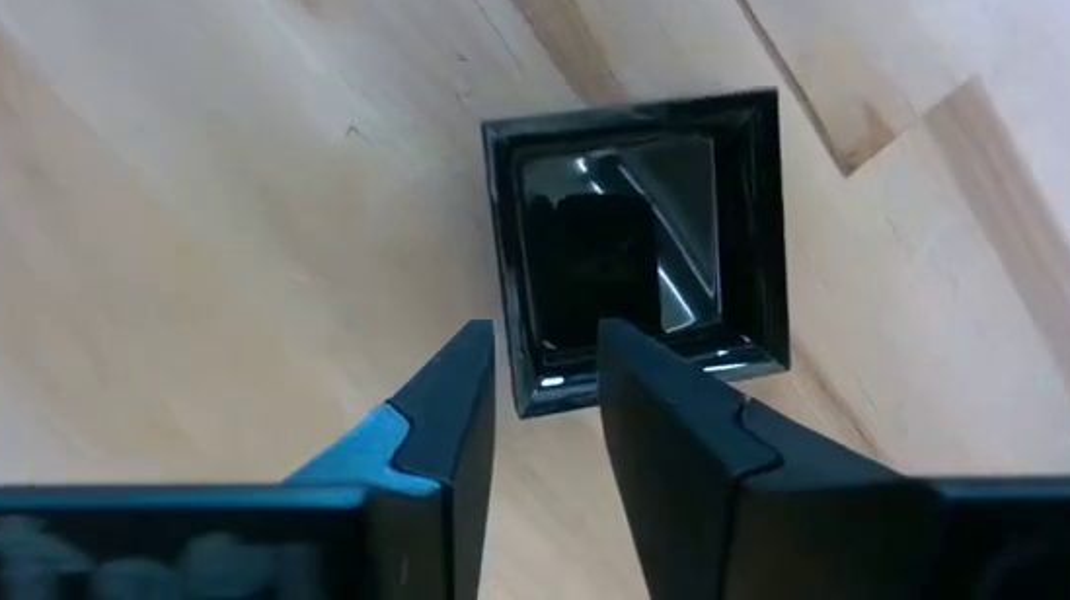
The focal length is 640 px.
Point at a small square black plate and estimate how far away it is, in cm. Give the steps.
Location: (634, 187)
Edge pixels: (499, 270), (781, 236)
Size in the image = √((781 − 499)² + (270 − 236)²) = 284 px
Physical size ≈ 6.4 cm
Depth = focal length × physical size ÷ size in the image = 640 × 6.4 ÷ 284 = 14.4 cm
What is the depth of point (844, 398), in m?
0.17
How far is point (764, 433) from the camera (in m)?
0.07
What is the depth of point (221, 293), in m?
0.14
